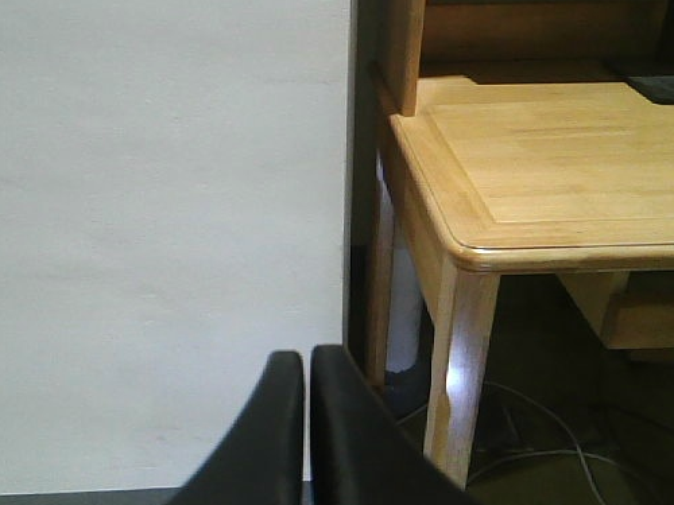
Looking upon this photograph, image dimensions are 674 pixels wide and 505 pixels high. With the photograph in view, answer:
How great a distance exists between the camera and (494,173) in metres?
0.666

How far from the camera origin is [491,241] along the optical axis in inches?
21.92

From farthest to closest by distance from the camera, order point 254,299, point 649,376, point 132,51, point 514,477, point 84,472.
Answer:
point 649,376
point 514,477
point 84,472
point 254,299
point 132,51

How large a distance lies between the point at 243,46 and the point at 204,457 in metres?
0.658

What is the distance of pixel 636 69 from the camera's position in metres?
0.923

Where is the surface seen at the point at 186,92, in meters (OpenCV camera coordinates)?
(-0.171, -0.183, 0.749)

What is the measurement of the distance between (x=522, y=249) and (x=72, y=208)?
1.795 ft

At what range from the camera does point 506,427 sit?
1.380 metres

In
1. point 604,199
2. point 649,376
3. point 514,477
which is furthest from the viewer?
point 649,376

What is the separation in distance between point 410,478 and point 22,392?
1.014m

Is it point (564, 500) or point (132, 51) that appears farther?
point (564, 500)

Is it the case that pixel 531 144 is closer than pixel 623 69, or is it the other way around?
pixel 531 144

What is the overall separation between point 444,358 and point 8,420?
69.8 centimetres

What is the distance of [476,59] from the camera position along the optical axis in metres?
0.988

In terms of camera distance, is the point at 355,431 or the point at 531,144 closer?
the point at 355,431

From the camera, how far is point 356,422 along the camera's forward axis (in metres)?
0.092

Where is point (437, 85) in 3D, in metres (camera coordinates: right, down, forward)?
(0.134, -0.224, 0.895)

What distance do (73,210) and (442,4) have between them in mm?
579

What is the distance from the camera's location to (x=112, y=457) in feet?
3.440

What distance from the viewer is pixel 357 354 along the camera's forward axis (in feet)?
4.222

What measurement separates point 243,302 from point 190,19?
38.2cm

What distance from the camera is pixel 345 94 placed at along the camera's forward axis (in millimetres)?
767

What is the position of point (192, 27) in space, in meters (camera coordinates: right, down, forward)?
(-0.157, -0.244, 0.712)
